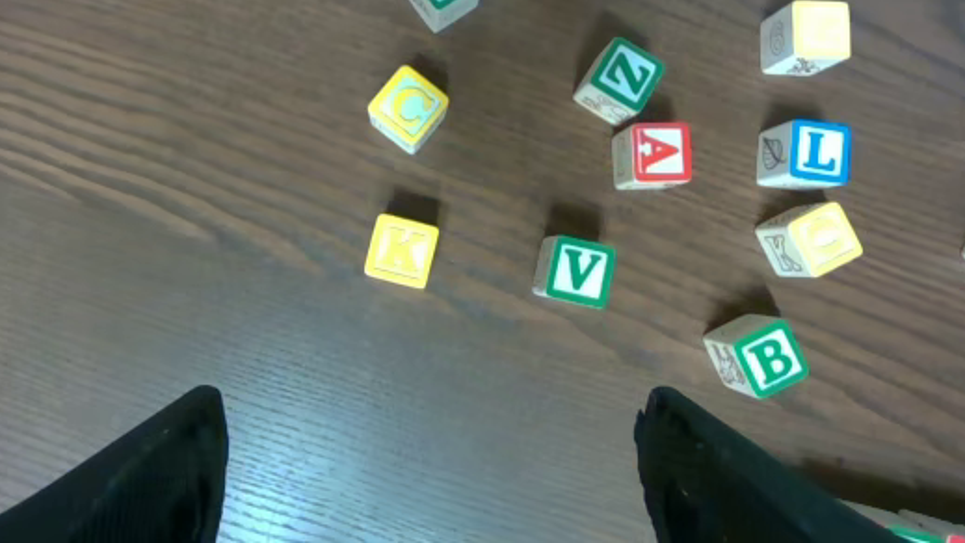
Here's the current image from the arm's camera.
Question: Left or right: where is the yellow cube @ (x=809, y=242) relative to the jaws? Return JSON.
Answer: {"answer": "right"}

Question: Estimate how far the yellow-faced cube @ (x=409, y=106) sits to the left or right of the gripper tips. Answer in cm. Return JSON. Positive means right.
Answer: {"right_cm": -0.9}

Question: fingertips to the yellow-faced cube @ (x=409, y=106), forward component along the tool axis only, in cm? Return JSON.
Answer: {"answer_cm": 21.6}

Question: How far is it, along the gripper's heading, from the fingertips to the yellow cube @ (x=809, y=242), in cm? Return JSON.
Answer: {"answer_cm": 18.9}

